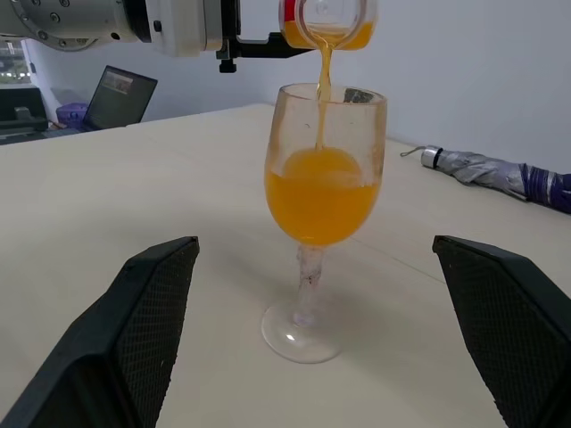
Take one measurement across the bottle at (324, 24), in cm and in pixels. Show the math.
Physical span ≈ 5.8 cm
Edge pixels: (280, 24), (375, 24)
Span in the image = 375 - 280 = 95 px
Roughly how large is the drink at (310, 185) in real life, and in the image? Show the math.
Physical span ≈ 5.7 cm
Edge pixels: (286, 161), (355, 230)
Span in the image = √((355 - 286)² + (230 - 161)²) = 98 px
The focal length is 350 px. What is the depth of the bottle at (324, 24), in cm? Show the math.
Depth = focal length · physical span / span in the image = 350 · 5.8 / 95 = 21.4 cm
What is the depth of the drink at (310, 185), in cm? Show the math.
Depth = focal length · physical span / span in the image = 350 · 5.7 / 98 = 20.4 cm
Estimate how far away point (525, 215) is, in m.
0.47
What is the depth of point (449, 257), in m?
0.10
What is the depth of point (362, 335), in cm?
27.0
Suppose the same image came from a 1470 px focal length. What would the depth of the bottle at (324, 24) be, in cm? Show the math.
Depth = focal length · physical span / span in the image = 1470 · 5.8 / 95 = 89.7 cm
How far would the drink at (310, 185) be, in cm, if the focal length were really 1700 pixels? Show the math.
Depth = focal length · physical span / span in the image = 1700 · 5.7 / 98 = 98.9 cm
